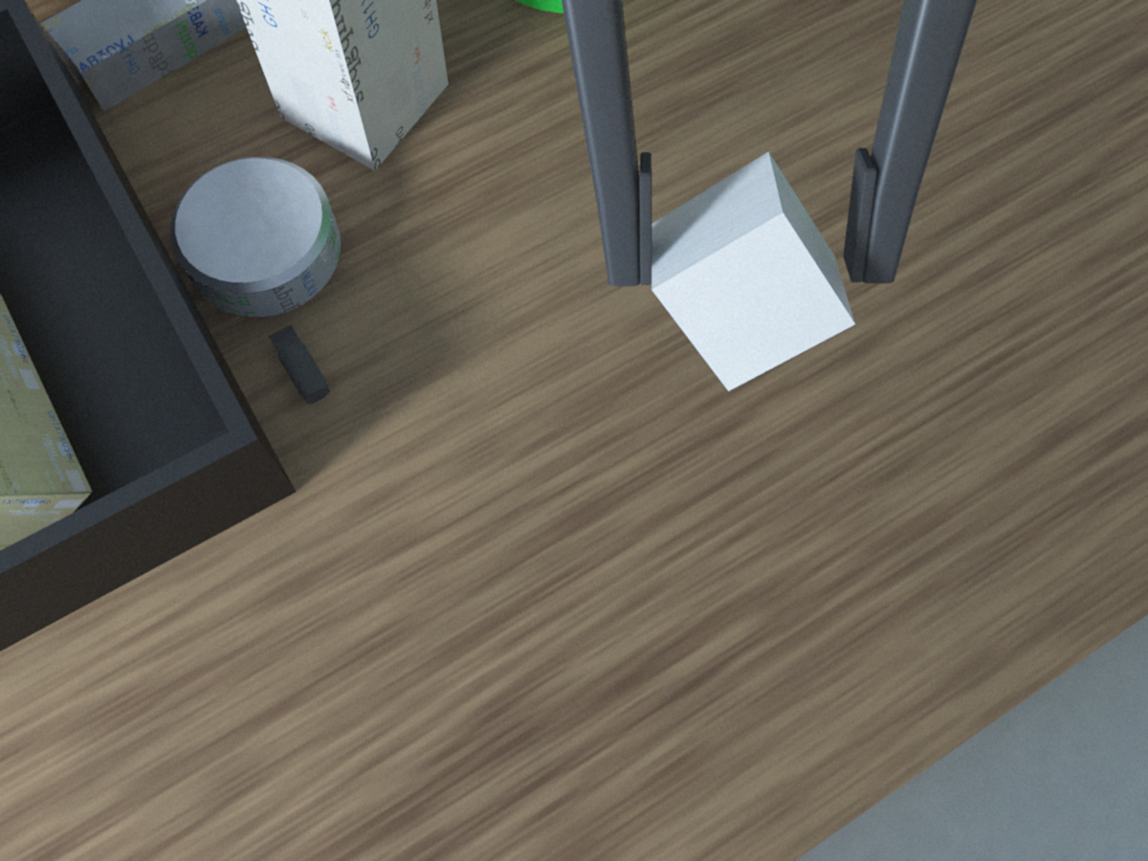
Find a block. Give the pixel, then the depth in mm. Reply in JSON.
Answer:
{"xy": [748, 274], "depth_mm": 205}

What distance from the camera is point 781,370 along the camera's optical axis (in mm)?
572

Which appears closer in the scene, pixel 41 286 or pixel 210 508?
pixel 210 508

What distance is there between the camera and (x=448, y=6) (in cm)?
66.2

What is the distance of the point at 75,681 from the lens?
0.51m

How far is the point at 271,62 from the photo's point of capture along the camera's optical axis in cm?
57.7

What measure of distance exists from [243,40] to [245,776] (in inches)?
17.01

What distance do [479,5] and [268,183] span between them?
7.59 inches

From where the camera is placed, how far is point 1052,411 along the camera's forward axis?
56.5 centimetres

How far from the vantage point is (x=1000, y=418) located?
0.56m

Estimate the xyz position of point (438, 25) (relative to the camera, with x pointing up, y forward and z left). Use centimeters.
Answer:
(22.6, 59.2, 7.5)

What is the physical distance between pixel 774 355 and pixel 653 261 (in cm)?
3.1

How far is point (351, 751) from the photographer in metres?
0.50

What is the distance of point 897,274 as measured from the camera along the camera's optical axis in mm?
595

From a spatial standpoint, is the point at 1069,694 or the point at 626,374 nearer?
the point at 1069,694

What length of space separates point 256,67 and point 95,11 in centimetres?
9.2

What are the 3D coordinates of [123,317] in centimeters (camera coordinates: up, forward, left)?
(6.1, 57.5, 24.4)

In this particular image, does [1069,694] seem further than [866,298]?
No
